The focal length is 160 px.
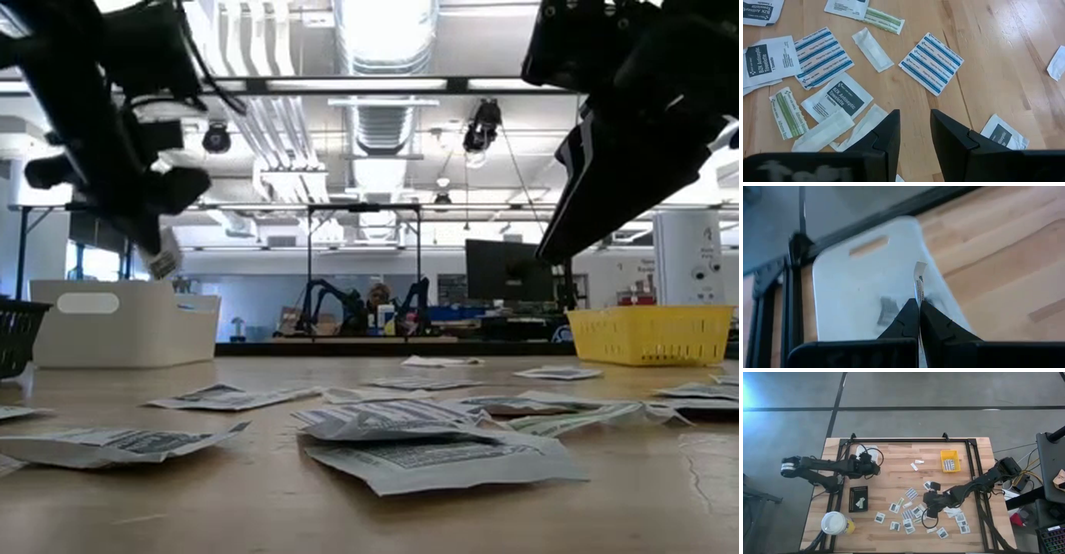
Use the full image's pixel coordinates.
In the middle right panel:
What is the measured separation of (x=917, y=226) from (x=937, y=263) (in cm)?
7.8

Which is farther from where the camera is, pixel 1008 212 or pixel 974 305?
pixel 1008 212

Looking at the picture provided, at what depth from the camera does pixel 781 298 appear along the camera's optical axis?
28.3cm

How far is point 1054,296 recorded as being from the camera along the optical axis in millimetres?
200

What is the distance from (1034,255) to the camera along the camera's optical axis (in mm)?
228

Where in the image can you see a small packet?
(920,279)

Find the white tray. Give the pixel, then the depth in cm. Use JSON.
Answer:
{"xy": [859, 282], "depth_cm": 25.5}

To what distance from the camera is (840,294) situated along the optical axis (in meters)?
0.229

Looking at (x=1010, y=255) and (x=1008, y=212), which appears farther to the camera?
(x=1008, y=212)

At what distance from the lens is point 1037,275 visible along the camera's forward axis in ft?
0.706

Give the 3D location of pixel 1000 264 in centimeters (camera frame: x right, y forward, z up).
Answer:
(13.7, 23.2, 2.0)

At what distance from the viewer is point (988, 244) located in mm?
251

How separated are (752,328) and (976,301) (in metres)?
0.334

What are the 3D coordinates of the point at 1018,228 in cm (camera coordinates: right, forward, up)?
(17.7, 25.3, 7.8)

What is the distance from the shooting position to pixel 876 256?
0.754 feet

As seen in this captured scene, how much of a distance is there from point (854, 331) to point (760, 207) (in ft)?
8.110

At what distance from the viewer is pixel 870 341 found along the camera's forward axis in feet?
0.120

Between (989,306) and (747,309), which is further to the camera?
(747,309)

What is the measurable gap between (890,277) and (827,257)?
0.094 metres
